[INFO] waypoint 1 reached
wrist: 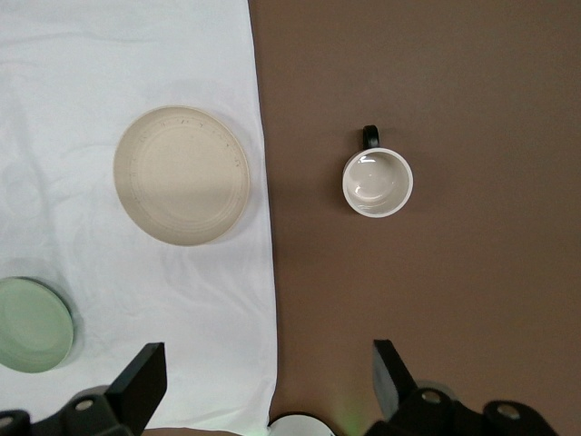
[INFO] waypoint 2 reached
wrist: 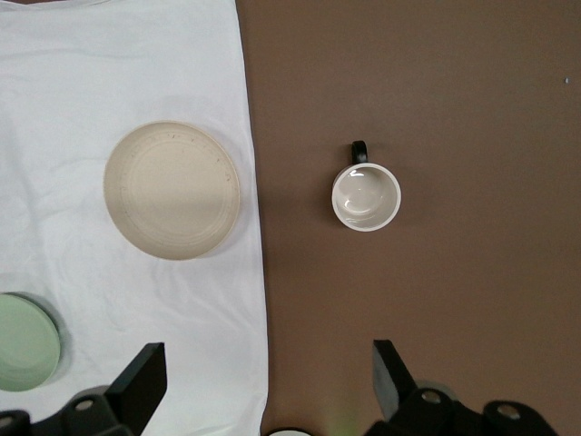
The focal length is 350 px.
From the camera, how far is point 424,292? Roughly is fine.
60 centimeters

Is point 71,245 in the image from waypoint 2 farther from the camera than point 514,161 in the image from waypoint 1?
yes

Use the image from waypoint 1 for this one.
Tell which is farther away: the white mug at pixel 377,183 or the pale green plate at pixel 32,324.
the pale green plate

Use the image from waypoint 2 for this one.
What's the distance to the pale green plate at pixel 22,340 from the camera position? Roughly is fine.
66 centimeters

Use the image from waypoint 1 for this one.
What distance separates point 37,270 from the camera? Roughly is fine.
65 centimeters

